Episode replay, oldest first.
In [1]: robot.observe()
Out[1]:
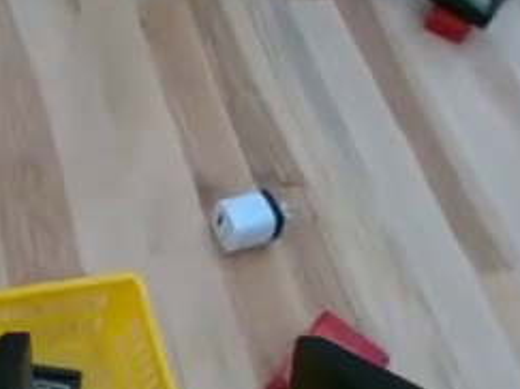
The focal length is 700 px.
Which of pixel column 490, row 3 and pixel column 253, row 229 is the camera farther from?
pixel column 490, row 3
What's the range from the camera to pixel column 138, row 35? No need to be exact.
543 mm
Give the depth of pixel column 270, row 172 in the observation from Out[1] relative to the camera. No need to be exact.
505 mm
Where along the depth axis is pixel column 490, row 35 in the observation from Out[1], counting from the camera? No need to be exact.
671 mm
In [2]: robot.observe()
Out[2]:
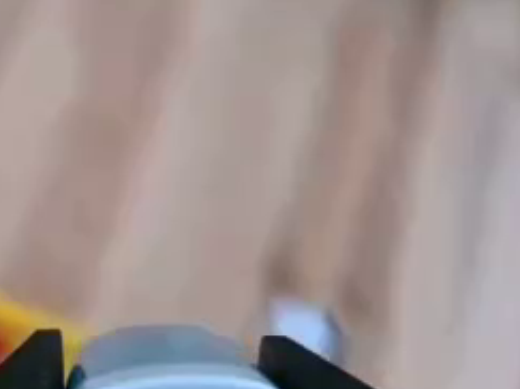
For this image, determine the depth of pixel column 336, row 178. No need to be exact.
430 mm
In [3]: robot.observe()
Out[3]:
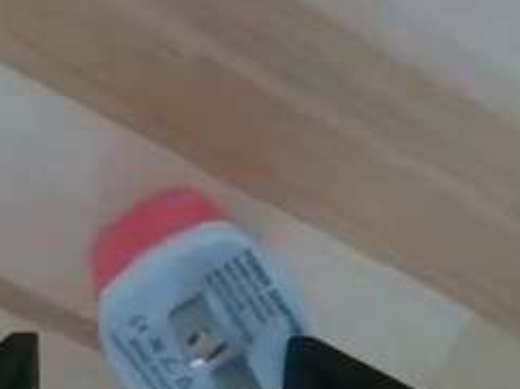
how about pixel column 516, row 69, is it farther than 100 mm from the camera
yes
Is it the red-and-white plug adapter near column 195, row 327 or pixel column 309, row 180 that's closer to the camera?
the red-and-white plug adapter near column 195, row 327
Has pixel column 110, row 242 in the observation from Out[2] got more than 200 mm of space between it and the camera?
yes
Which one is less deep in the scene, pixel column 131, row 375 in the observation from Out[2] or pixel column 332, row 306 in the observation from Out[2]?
pixel column 131, row 375 in the observation from Out[2]
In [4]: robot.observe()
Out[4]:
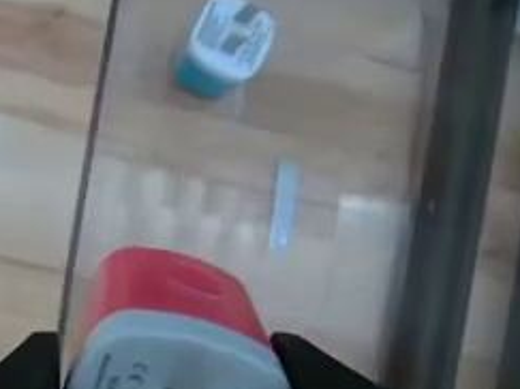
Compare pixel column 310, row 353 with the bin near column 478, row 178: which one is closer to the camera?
pixel column 310, row 353
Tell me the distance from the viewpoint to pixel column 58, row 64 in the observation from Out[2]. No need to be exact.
372 mm
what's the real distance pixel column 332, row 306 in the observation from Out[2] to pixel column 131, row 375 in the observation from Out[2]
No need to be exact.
332 mm
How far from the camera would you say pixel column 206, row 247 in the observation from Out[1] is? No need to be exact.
452 mm
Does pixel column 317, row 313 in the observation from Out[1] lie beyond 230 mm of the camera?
yes
